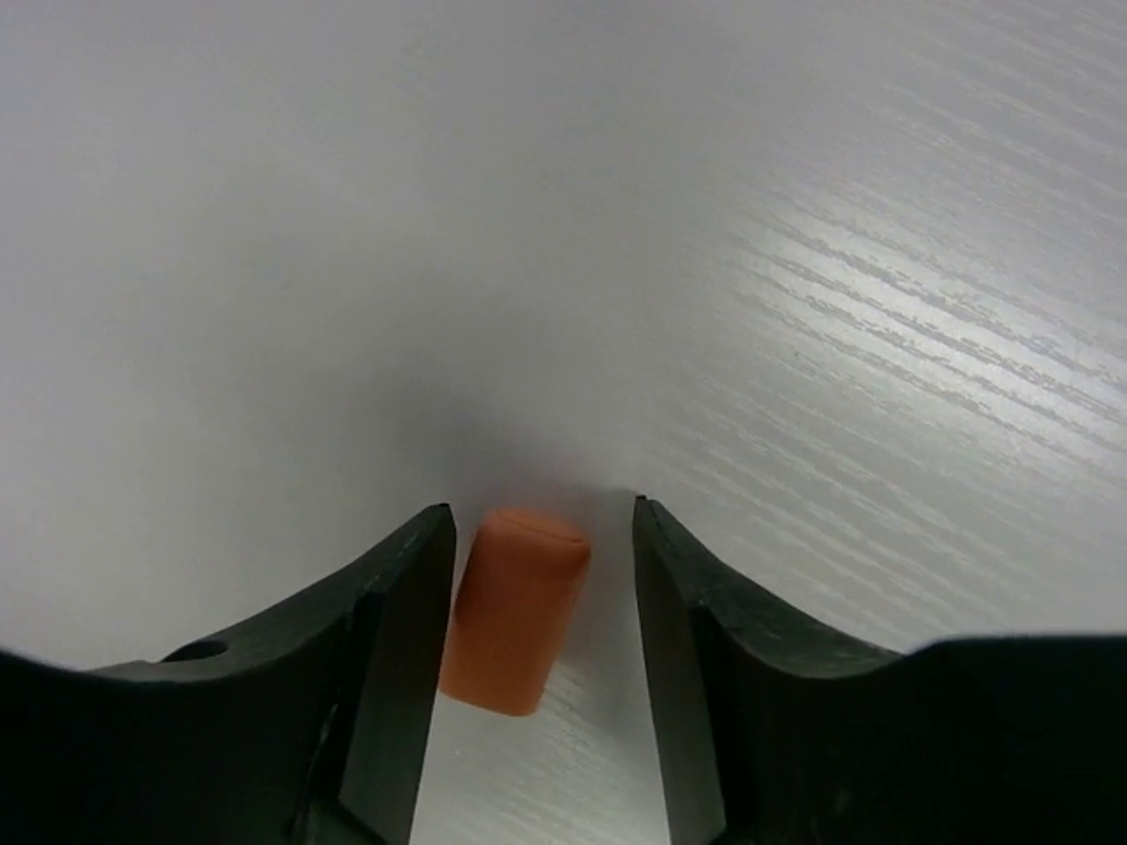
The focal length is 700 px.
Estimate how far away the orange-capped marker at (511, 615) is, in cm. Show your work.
Actual size ≈ 4.1 cm
Opposite edges: (484, 706), (543, 514)
Size in pixels = √((543 − 484)² + (706 − 514)²) = 201 px
Depth = focal length × actual size / size in pixels = 700 × 4.1 / 201 = 14.3 cm
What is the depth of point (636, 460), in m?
0.148
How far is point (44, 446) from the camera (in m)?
0.158
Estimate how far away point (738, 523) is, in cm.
14.8
